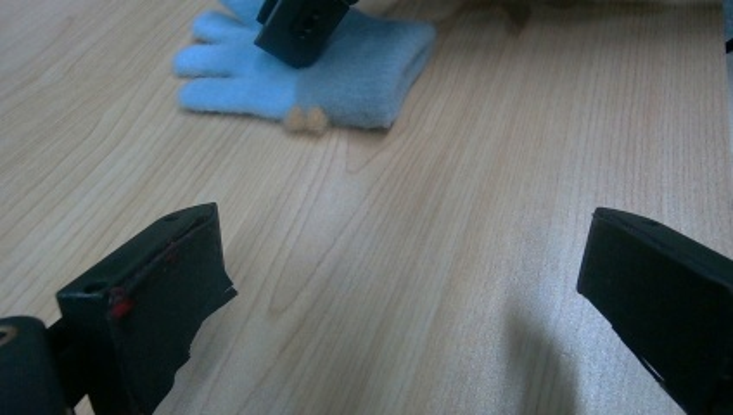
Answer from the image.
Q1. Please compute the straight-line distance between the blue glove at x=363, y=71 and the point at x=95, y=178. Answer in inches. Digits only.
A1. 4.8

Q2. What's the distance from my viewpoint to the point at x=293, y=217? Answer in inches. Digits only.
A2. 5.5

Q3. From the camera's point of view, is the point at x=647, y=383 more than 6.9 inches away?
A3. No

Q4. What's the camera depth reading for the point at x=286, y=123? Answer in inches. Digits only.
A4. 6.4

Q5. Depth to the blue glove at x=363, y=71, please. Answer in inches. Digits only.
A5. 6.0

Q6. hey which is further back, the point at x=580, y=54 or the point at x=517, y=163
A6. point at x=580, y=54

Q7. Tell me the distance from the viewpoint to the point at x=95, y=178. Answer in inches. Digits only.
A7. 6.3

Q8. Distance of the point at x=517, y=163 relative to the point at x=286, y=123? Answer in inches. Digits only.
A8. 3.8

